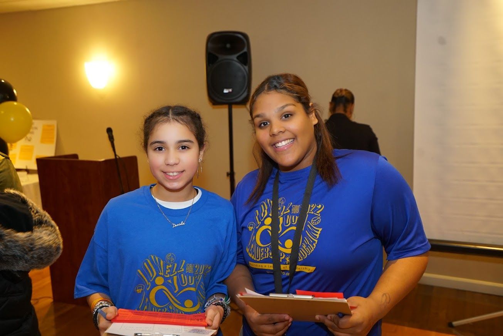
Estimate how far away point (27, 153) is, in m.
6.055
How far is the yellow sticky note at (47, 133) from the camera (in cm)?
603.1
